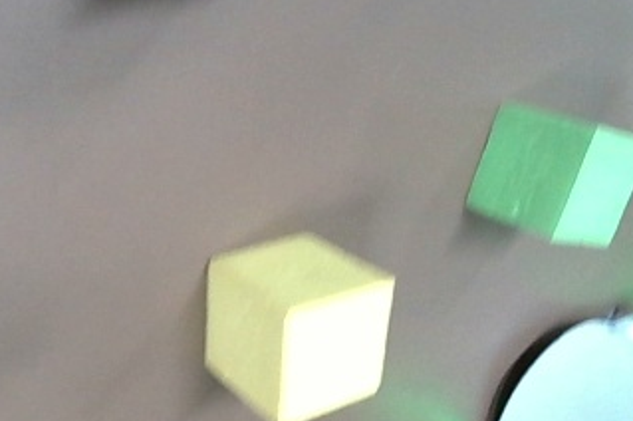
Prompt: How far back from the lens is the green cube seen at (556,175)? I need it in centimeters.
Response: ~40 cm

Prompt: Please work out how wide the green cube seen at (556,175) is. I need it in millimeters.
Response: ~82 mm

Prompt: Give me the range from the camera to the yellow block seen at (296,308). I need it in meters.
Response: ~0.32 m

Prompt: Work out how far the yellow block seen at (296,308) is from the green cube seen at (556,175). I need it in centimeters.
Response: ~18 cm

